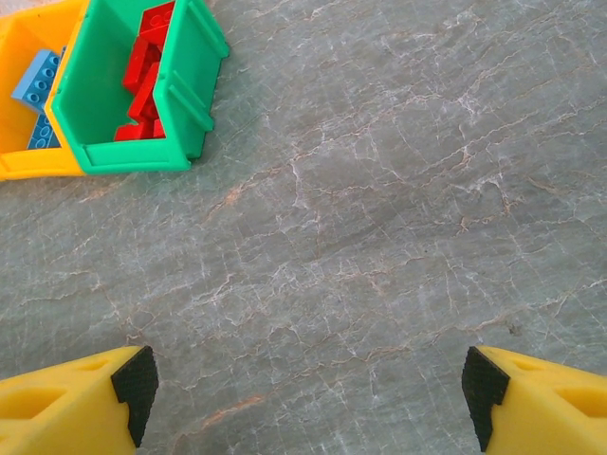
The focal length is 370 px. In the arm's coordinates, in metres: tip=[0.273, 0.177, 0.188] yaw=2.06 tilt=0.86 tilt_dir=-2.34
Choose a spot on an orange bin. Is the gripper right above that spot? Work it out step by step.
Orange bin: at (28, 169)
Going straight down, the gripper lands at: (397, 362)
Offset right in the image ≈ -0.355 m
Offset up in the image ≈ 0.189 m
Image right, in the arm's axes = (cos(yaw), sin(yaw)) = (cos(2.06), sin(2.06)) = (-0.470, 0.883)
Image up, in the arm's axes = (-sin(yaw), cos(yaw)) = (-0.883, -0.470)
Move = offset right × image right + offset up × image up = -0.355 × (-0.470, 0.883) + 0.189 × (-0.883, -0.470) = (0.000, -0.402) m
New position = tip + move = (0.273, 0.177) + (0.000, -0.402) = (0.273, -0.225) m
Length of the move = √(0.000² + (-0.402)²) = 0.402 m
Lined up (within 0.02 m)? 0.402 ≥ 0.02, so no
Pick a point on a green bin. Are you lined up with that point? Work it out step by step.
Green bin: at (194, 90)
Going straight down, the gripper lands at: (397, 362)
Offset right in the image ≈ -0.158 m
Offset up in the image ≈ 0.236 m
Image right, in the arm's axes = (cos(yaw), sin(yaw)) = (cos(2.06), sin(2.06)) = (-0.470, 0.883)
Image up, in the arm's axes = (-sin(yaw), cos(yaw)) = (-0.883, -0.470)
Move = offset right × image right + offset up × image up = -0.158 × (-0.470, 0.883) + 0.236 × (-0.883, -0.470) = (-0.134, -0.250) m
New position = tip + move = (0.273, 0.177) + (-0.134, -0.250) = (0.139, -0.073) m
Length of the move = √((-0.134)² + (-0.250)²) = 0.284 m
Lined up (within 0.02 m)? 0.284 ≥ 0.02, so no
